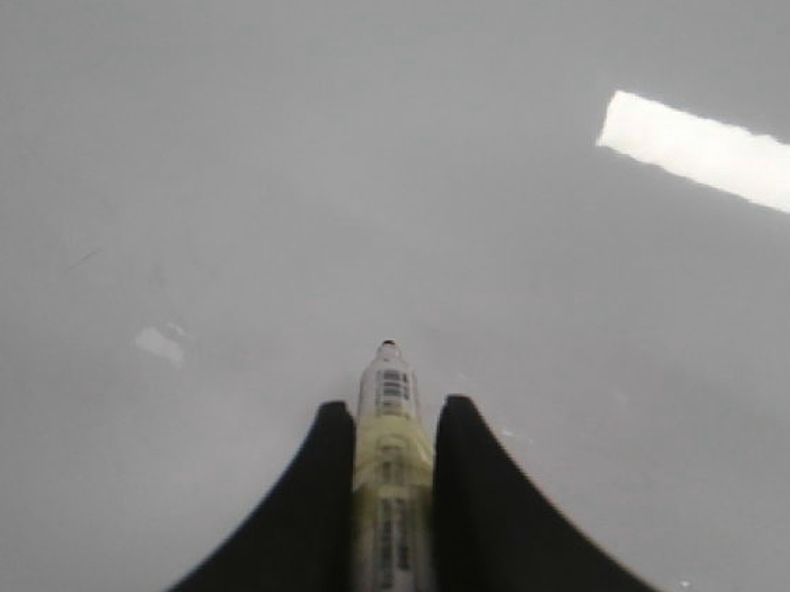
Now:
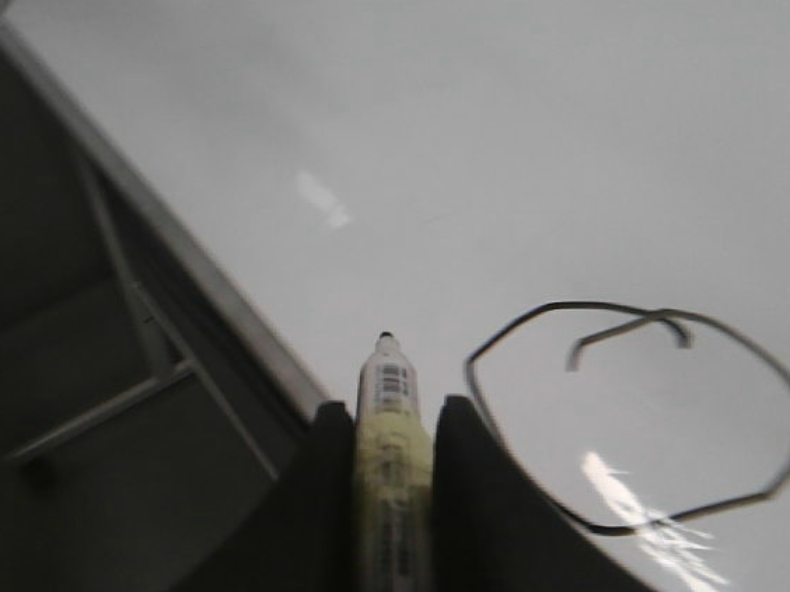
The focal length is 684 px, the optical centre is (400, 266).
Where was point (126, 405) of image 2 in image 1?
out of view
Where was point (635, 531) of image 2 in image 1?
hidden
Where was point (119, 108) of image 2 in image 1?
out of view
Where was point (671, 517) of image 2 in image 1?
hidden
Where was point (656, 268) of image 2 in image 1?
[355, 206]
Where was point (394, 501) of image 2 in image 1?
moved
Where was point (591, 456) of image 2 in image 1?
hidden
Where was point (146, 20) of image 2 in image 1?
out of view
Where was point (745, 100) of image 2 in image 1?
out of view
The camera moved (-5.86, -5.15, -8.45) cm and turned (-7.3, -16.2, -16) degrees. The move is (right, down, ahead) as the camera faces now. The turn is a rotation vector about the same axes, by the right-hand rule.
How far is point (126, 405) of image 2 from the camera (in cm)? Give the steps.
Match in image 1: out of view, so can't triangulate
Depth ≈ 133.3 cm
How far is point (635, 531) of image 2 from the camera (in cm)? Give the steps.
Match in image 1: hidden, so can't triangulate
Depth ≈ 33.1 cm
